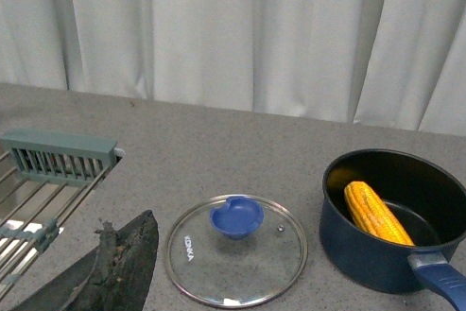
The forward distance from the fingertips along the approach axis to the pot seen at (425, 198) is 31.9 cm.
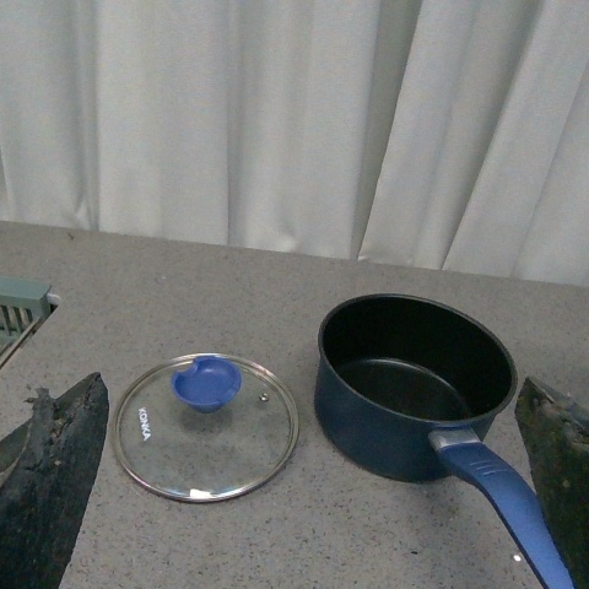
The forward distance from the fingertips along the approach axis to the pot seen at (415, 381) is 32.1 cm.
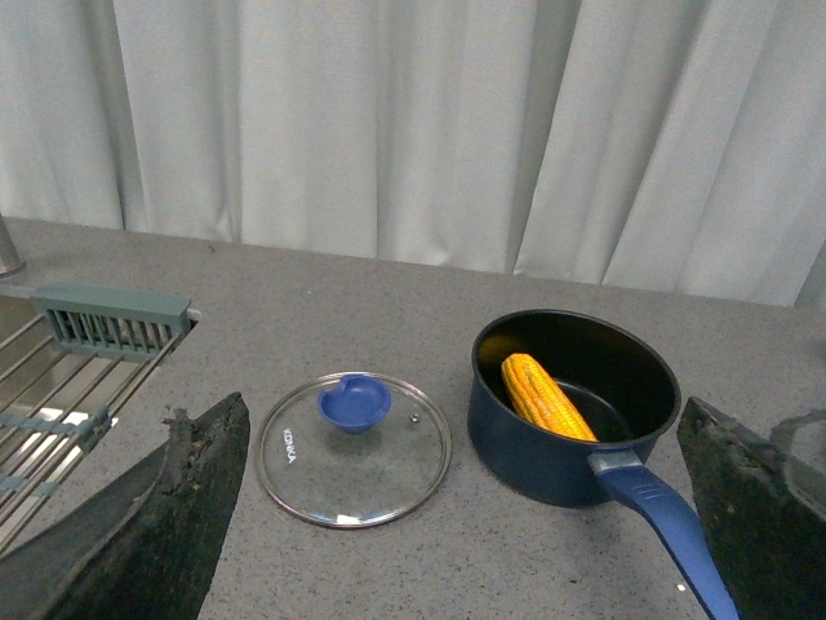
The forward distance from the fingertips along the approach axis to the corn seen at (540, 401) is 25.8 cm.
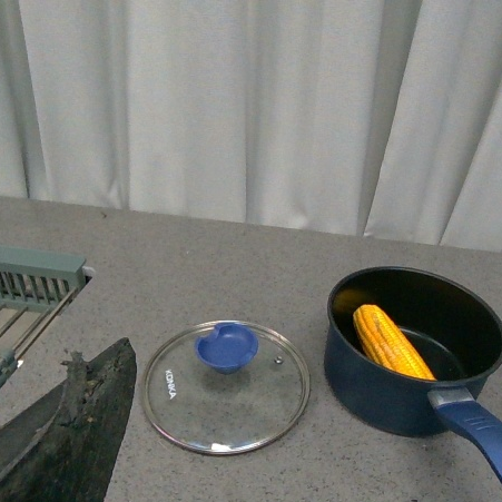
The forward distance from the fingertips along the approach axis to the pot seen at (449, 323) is 31.9 cm.
